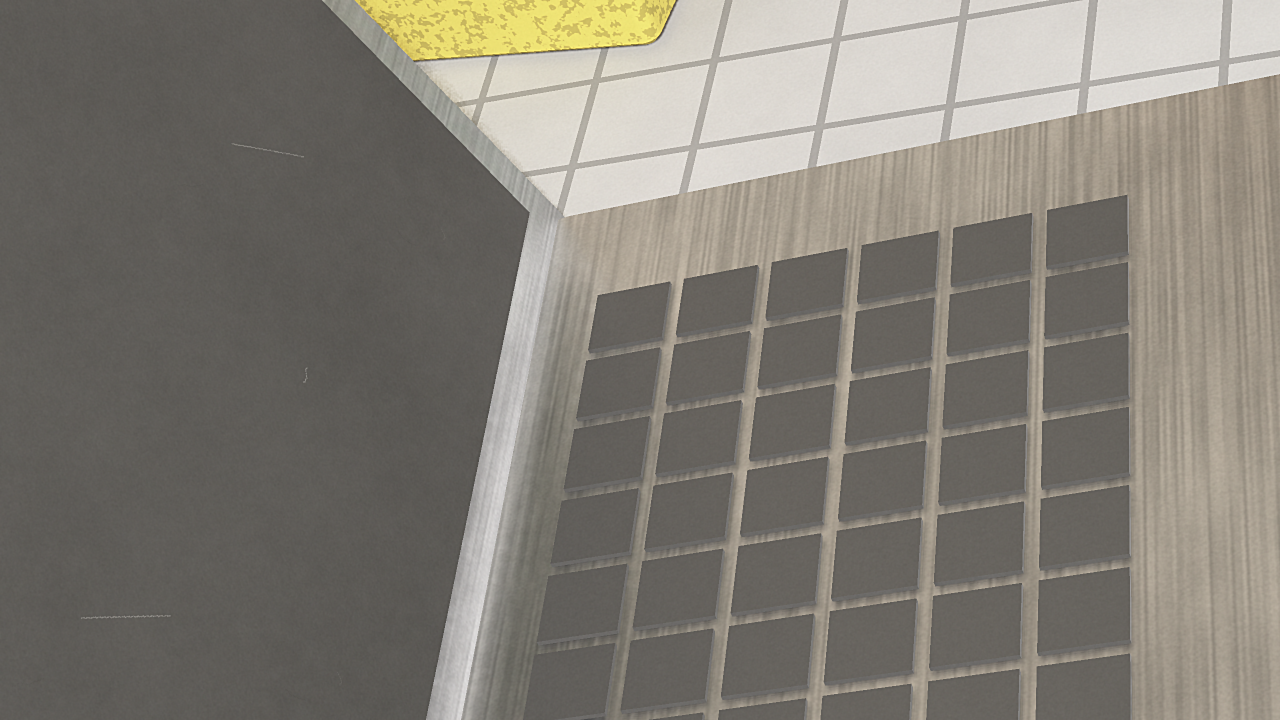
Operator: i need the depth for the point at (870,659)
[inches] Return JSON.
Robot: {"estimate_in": 19.9}
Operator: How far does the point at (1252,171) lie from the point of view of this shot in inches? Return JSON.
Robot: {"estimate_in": 22.0}
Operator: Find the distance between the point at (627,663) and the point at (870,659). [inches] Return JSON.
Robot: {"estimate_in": 1.8}
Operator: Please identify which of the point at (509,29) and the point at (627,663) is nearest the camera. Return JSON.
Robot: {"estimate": "point at (627,663)"}
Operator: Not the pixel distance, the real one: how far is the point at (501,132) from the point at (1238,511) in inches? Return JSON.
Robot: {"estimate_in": 9.2}
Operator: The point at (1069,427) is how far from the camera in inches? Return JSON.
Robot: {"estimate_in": 20.8}
